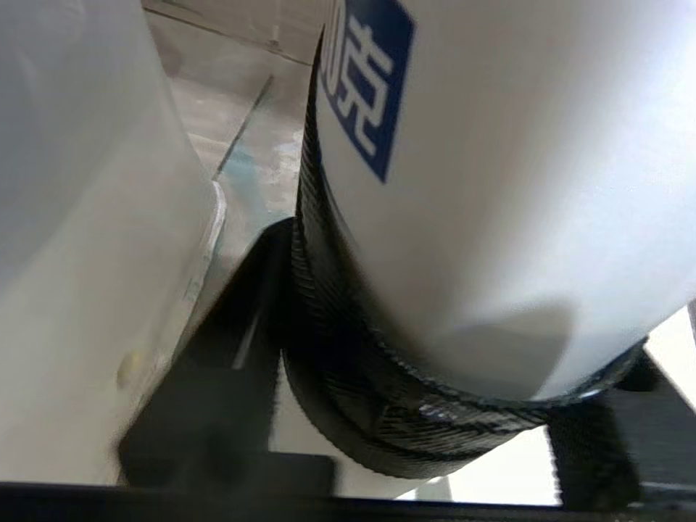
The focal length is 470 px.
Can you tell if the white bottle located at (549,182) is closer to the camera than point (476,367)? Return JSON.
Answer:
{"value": true}
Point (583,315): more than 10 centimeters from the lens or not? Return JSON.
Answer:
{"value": false}
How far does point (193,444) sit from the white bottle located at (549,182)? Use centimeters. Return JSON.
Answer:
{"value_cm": 5.8}
